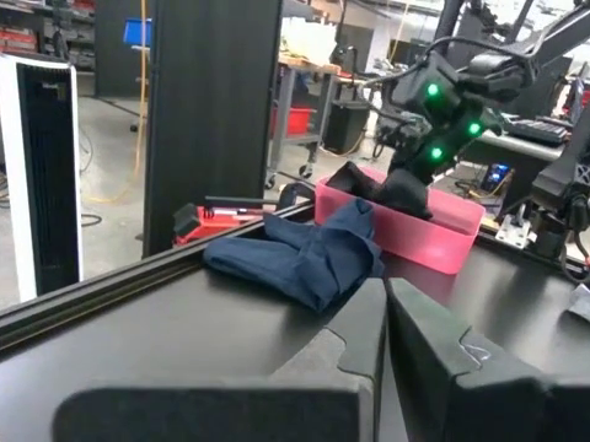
how far left or right do the fingers have to go to be in line with the navy towel at <315, 262>
Answer: 4.9 cm left
If the gripper moves 16 cm in the direction it points, is it still short of the navy towel at <315, 262>, or not?
Answer: Yep
